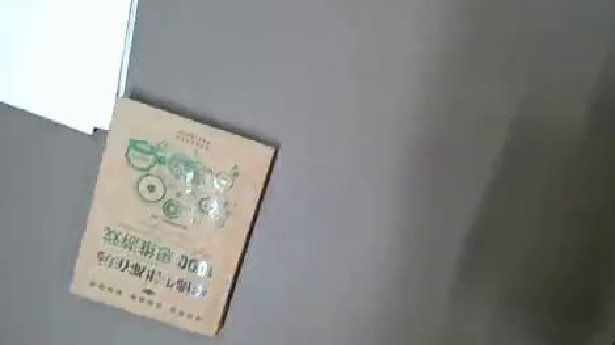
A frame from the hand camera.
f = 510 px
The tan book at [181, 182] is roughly 0.169 meters across.
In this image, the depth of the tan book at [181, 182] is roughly 0.547 meters.
